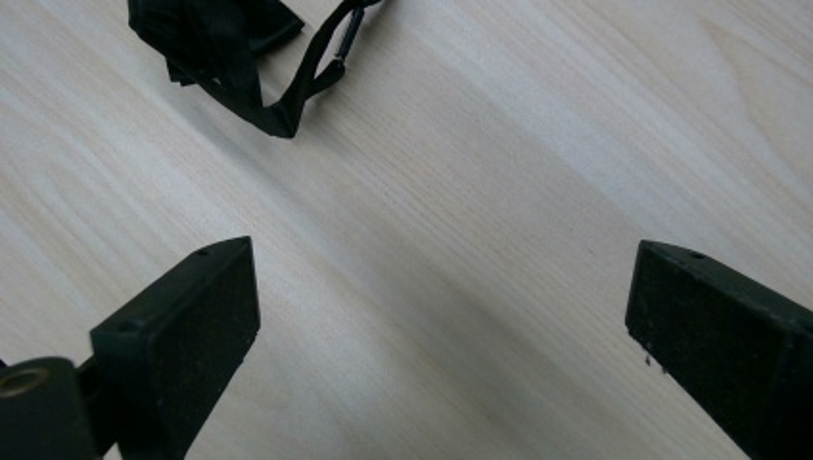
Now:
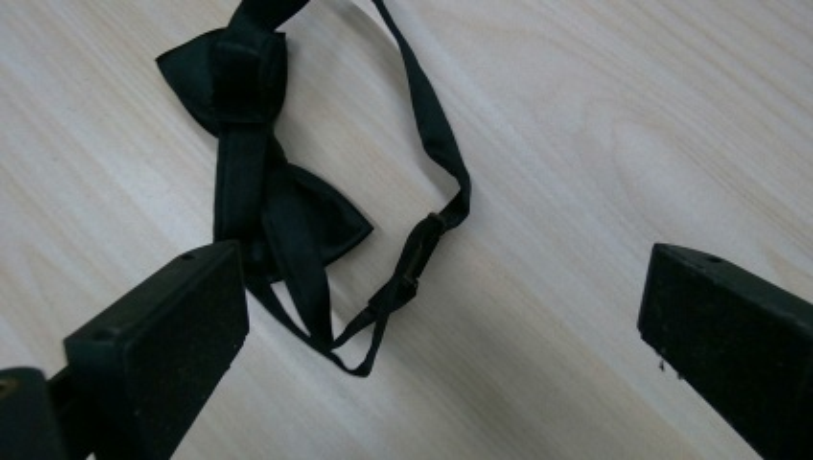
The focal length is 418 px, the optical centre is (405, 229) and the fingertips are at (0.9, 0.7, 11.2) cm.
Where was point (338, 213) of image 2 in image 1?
[260, 4]
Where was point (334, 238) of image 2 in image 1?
[259, 30]
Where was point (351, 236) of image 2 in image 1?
[279, 28]
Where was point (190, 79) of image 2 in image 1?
out of view
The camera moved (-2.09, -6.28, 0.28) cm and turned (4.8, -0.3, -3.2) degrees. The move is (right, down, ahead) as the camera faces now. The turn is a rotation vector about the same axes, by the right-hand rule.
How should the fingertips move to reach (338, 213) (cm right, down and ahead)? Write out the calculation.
In image 1: (260, 4)
Lens distortion: small
With the camera's turn undone = (260, 4) rotated by (-4.8, 0.3, 3.2) degrees = (280, 40)
Shift in y = 40 - 213 = -173 px
Pixels from centre = 40 - 229 = -189 px
Depth = (focal length * move down - pixels from centre * move ahead) / shift = (418 * (-6.28) - (-189) * 0.28) / (-173) = (-2625.04 - (-52.92)) / (-173) = -2572.12 / (-173) = 14.9 cm
Right of the camera = (x - centre x) * depth / focal length = (338 - 405) * 14.9 / 418 = -2.4 cm
Down from the camera = (y - centre y) * depth / focal length = (213 - 229) * 14.9 / 418 = -0.6 cm
Offset = (right, down, depth) - fingertips = (-2.4, -0.6, 14.9) - (0.9, 0.7, 11.2) = (-3.3, -1.3, 3.7) cm
Between the fingers? no
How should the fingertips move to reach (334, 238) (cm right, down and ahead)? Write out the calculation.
In image 1: (259, 30)
Lens distortion: small
With the camera's turn undone = (259, 30) rotated by (-4.8, 0.3, 3.2) degrees = (277, 64)
Shift in y = 64 - 238 = -174 px
Pixels from centre = 64 - 229 = -165 px
Depth = (focal length * move down - pixels from centre * move ahead) / shift = (418 * (-6.28) - (-165) * 0.28) / (-174) = (-2625.04 - (-46.2)) / (-174) = -2578.84 / (-174) = 14.8 cm
Right of the camera = (x - centre x) * depth / focal length = (334 - 405) * 14.8 / 418 = -2.5 cm
Down from the camera = (y - centre y) * depth / focal length = (238 - 229) * 14.8 / 418 = 0.3 cm
Offset = (right, down, depth) - fingertips = (-2.5, 0.3, 14.8) - (0.9, 0.7, 11.2) = (-3.4, -0.4, 3.6) cm
Between the fingers? no
